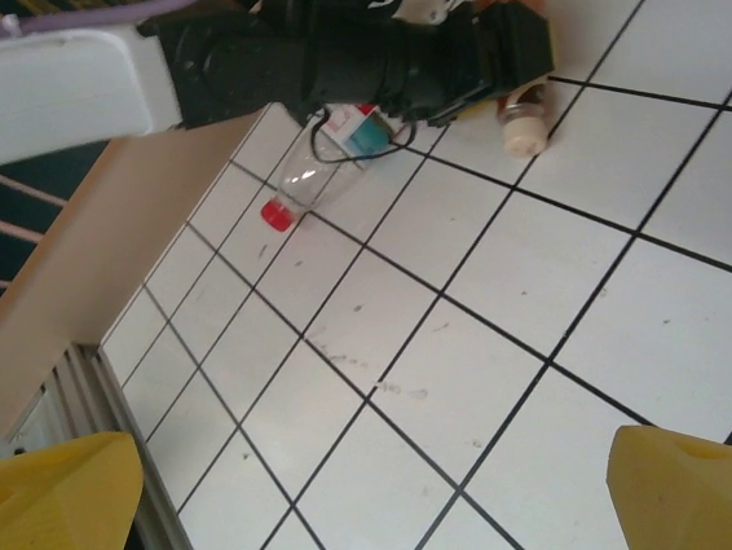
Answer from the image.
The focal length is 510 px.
Is the distance from the camera to the surface at column 556, row 14 smaller than the distance from the camera to the surface at column 505, row 316? Yes or no? no
Does the surface at column 279, row 196 lie farther from the camera than the surface at column 428, row 11? Yes or no? yes
the depth at the surface at column 455, row 430 (millimetres)? No need to be exact. Just the number. 345
Need to know the nearer one: the surface at column 38, row 298 or the surface at column 506, row 366. surface at column 506, row 366
What's the length of the vector from the surface at column 38, row 298 to the surface at column 455, row 430 (millimetres)? No need to be exact. Just the number. 603
Tell me how far it is between the surface at column 505, row 316 and the surface at column 556, row 14. (Unit: millimetres) No need to be exact. Just the number. 281
